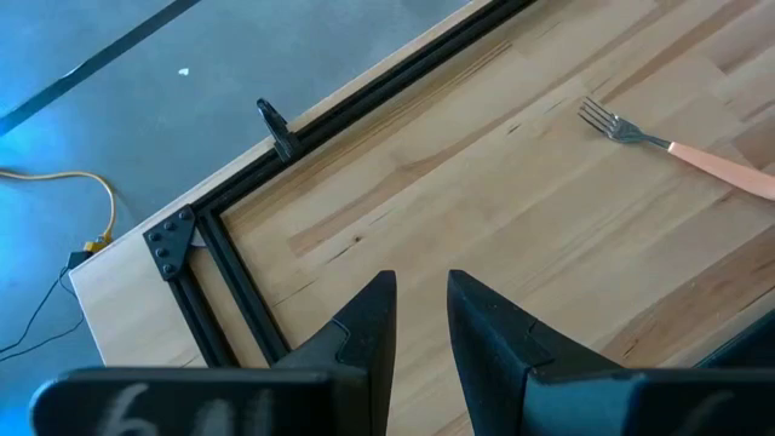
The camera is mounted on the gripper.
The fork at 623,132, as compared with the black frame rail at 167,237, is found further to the right in the image.
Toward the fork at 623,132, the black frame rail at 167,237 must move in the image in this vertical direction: up.
